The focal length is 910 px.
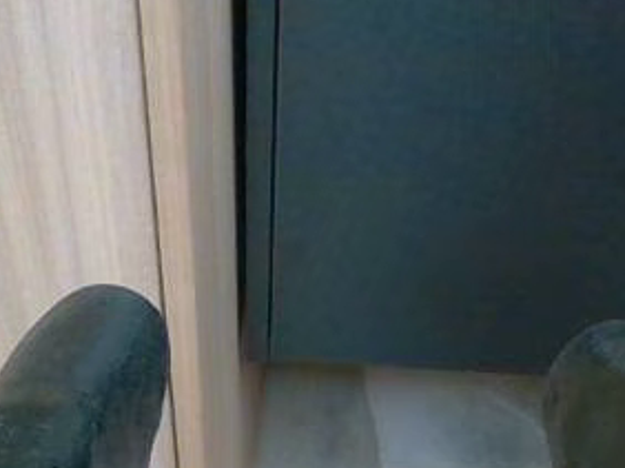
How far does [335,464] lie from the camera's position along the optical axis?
0.885 meters

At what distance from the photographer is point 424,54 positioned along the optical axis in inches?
21.00

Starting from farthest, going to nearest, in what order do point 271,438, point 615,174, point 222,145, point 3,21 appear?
point 271,438
point 615,174
point 222,145
point 3,21

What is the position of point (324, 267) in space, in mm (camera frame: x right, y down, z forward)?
(8, 23, 624)

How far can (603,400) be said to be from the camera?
89mm

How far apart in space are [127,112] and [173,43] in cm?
3.5

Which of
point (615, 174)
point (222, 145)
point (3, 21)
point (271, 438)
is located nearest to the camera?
point (3, 21)

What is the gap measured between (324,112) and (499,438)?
0.500 meters

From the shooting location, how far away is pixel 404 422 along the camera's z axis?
3.075ft

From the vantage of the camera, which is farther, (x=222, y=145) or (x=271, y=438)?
(x=271, y=438)

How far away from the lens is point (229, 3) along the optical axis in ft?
1.617

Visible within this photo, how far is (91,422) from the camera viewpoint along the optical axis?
0.237 feet

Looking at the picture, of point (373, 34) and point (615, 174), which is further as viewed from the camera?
point (615, 174)

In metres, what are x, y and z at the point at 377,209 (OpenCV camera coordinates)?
(0.042, -0.015, 0.596)

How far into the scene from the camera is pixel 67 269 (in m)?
0.422

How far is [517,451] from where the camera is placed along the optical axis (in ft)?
2.990

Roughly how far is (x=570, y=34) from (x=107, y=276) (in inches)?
11.50

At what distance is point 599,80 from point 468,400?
50.4 centimetres

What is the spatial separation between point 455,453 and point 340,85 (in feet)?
1.604

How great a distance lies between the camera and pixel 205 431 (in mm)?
494

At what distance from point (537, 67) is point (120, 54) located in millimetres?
271

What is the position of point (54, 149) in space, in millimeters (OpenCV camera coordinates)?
(-109, -35, 384)
